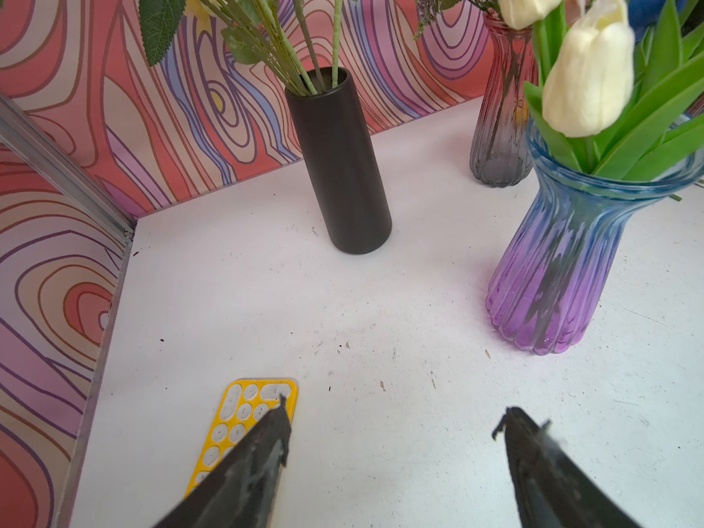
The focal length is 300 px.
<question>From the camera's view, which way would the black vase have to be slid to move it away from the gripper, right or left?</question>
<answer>left</answer>
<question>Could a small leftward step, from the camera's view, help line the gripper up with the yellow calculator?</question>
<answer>yes</answer>
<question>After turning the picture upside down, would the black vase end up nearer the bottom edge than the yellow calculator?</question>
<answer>yes</answer>
